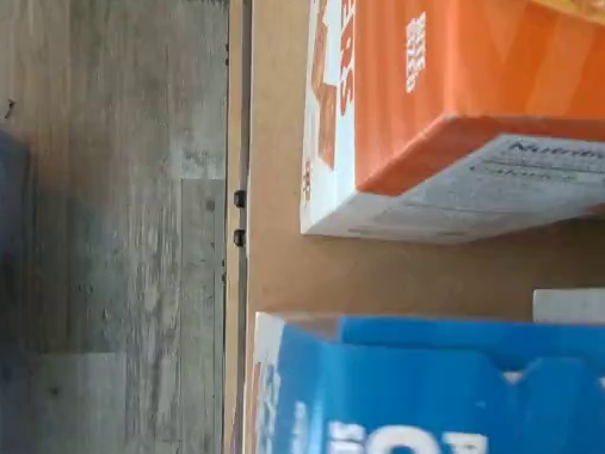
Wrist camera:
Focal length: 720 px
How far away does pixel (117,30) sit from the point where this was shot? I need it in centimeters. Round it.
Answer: 104 cm.
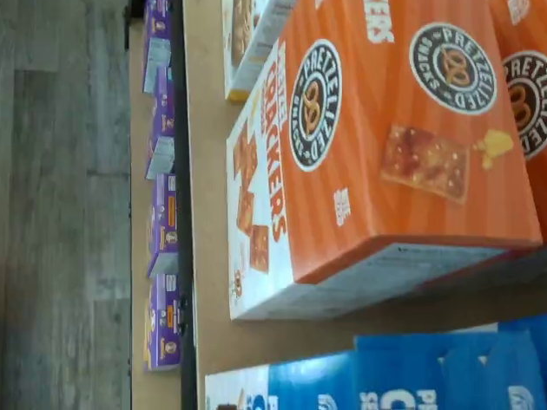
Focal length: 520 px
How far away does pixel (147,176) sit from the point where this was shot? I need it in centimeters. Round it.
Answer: 104 cm.
